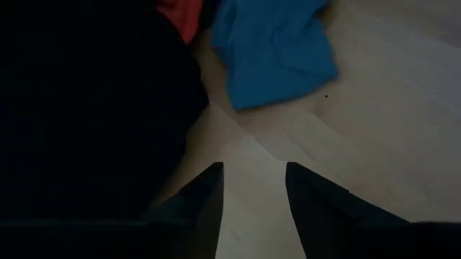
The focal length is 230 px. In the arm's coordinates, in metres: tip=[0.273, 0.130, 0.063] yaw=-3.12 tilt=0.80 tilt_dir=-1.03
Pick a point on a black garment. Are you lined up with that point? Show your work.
Black garment: pixel (104, 100)
Where the gripper would land if lowered vertically: (291, 182)
Error right in the image ≈ -0.110 m
Error up in the image ≈ 0.055 m
Image right, in the arm's axes = (cos(yaw), sin(yaw)) = (cos(-3.12), sin(-3.12)) = (-1.000, -0.022)
Image up, in the arm's axes = (-sin(yaw), cos(yaw)) = (0.022, -1.000)
Move = error right × image right + error up × image up = -0.110 × (-1.000, -0.022) + 0.055 × (0.022, -1.000) = (0.111, -0.053) m
Goal = tip + move = (0.273, 0.130) + (0.111, -0.053) = (0.384, 0.077) m
Distance to move = √(0.111² + (-0.053)²) = 0.123 m
Lined up (within 0.02 m)? 0.123 ≥ 0.02, so no
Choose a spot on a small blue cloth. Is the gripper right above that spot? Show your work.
Small blue cloth: pixel (269, 42)
Where the gripper would land if lowered vertically: (291, 182)
Error right in the image ≈ -0.002 m
Error up in the image ≈ 0.100 m
Image right, in the arm's axes = (cos(yaw), sin(yaw)) = (cos(-3.12), sin(-3.12)) = (-1.000, -0.022)
Image up, in the arm's axes = (-sin(yaw), cos(yaw)) = (0.022, -1.000)
Move = error right × image right + error up × image up = -0.002 × (-1.000, -0.022) + 0.100 × (0.022, -1.000) = (0.004, -0.100) m
Goal = tip + move = (0.273, 0.130) + (0.004, -0.100) = (0.277, 0.030) m
Distance to move = √(0.004² + (-0.100)²) = 0.100 m
Lined up (within 0.02 m)? 0.100 ≥ 0.02, so no
